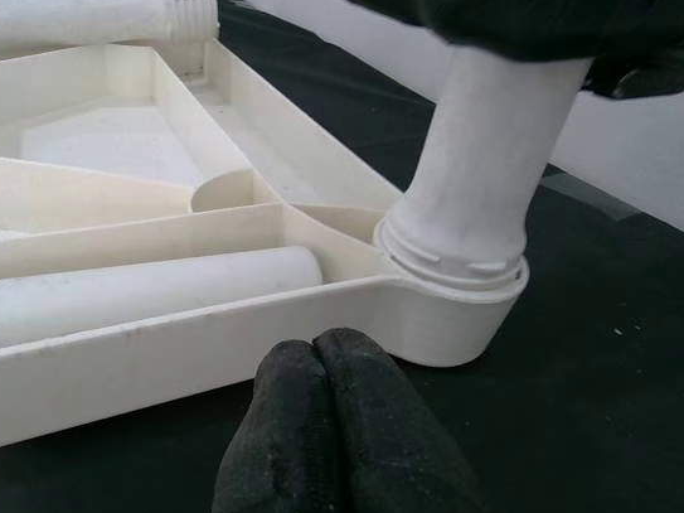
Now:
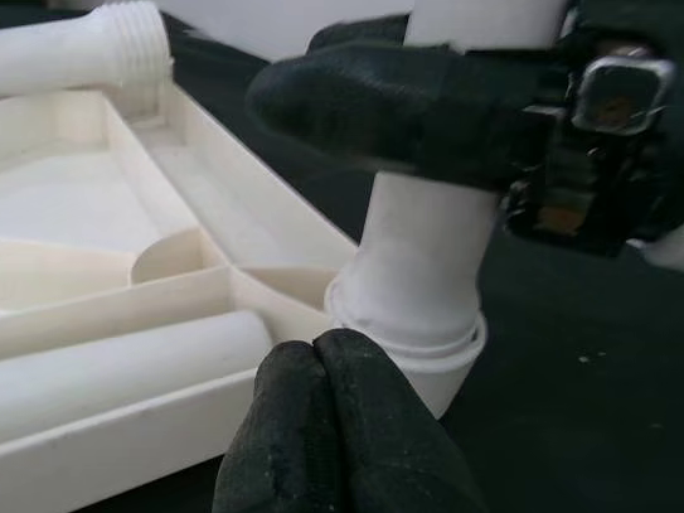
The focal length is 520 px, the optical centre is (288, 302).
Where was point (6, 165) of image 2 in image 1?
[60, 113]
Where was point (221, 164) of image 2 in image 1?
[266, 120]
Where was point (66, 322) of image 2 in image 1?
[130, 241]
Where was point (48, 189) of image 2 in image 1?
[100, 137]
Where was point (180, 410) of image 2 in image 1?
[240, 318]
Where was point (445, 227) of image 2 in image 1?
[501, 156]
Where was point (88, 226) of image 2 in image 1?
[139, 171]
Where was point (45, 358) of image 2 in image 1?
[113, 270]
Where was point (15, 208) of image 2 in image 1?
[70, 152]
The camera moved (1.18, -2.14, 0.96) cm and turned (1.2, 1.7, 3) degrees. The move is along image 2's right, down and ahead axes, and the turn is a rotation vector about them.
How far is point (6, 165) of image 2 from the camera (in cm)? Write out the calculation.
Match in image 1: (60, 113)
Lens distortion: small
With the camera's turn undone = (60, 113) rotated by (-1.2, -1.7, -3) degrees = (34, 135)
Disparity in y = 135 - 165 = -30 px
Pixels from centre = 135 - 302 = -167 px
Depth = (focal length * move down - pixels from centre * move ahead) / disparity = (520 * (-2.14) - (-167) * 0.96) / (-30) = (-1112.8 - (-160.32)) / (-30) = -952.48 / (-30) = 31.7 cm
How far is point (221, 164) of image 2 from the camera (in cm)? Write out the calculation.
Match in image 1: (266, 120)
Lens distortion: small
With the camera's turn undone = (266, 120) rotated by (-1.2, -1.7, -3) degrees = (242, 134)
Disparity in y = 134 - 164 = -30 px
Pixels from centre = 134 - 302 = -168 px
Depth = (focal length * move down - pixels from centre * move ahead) / disparity = (520 * (-2.14) - (-168) * 0.96) / (-30) = (-1112.8 - (-161.28)) / (-30) = -951.52 / (-30) = 31.7 cm
